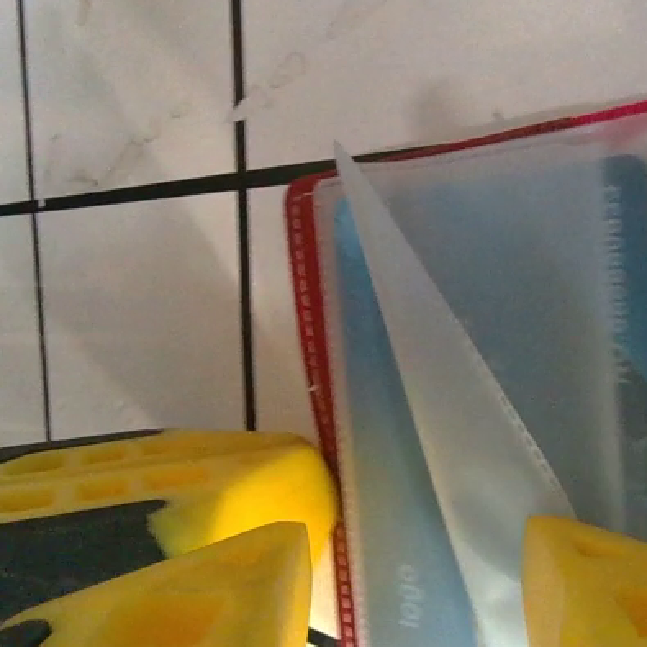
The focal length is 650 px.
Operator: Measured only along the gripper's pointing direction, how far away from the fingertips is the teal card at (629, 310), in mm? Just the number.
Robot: 8
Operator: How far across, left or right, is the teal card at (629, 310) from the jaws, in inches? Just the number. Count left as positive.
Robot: -1.1
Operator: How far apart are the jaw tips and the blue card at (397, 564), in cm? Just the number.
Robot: 2.0
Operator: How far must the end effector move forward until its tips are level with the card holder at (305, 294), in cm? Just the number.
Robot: 4.3
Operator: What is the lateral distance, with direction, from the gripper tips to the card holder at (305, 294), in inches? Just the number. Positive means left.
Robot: 0.8
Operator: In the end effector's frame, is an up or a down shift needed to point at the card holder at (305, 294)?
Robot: up
